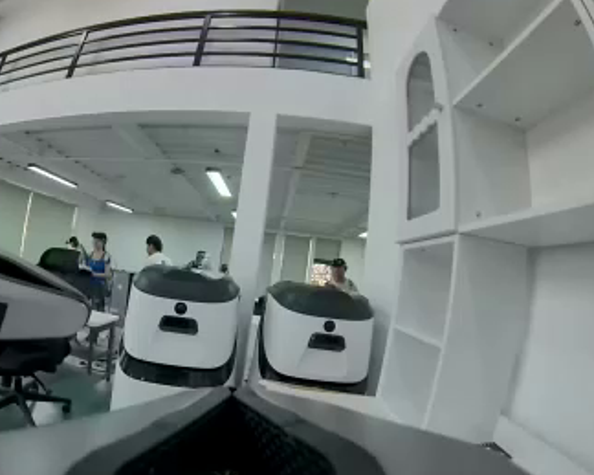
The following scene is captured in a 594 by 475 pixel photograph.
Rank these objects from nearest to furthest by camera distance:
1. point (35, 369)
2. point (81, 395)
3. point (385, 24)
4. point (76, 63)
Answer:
point (35, 369) → point (81, 395) → point (385, 24) → point (76, 63)

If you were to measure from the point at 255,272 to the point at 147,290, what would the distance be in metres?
0.989

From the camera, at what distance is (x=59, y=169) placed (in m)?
3.544

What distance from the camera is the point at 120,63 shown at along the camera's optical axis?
225.7 centimetres

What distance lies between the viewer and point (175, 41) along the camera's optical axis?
2318 mm

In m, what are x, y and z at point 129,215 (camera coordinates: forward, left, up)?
(5.210, 3.541, 0.523)

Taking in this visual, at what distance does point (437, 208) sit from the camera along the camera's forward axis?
70.2 centimetres

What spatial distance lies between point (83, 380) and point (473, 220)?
8.897ft

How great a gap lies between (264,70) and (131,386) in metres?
2.451

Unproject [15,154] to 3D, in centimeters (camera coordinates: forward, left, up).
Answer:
(286.9, 424.7, 141.5)

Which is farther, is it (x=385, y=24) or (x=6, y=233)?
(x=6, y=233)

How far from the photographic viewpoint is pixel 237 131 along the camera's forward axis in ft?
9.565

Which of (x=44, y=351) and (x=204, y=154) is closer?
(x=44, y=351)

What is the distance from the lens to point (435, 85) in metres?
0.715

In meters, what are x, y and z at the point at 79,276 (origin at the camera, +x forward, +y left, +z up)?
(1.438, 1.397, -0.239)

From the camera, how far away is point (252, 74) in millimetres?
2169

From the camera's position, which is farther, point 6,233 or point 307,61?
point 6,233

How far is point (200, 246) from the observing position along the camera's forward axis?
17.418ft

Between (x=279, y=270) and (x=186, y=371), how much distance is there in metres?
5.285

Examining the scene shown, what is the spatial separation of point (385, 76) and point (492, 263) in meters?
1.716

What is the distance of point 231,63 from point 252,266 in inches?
76.90

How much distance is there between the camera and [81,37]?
2225mm

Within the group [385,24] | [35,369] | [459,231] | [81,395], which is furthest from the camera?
[385,24]
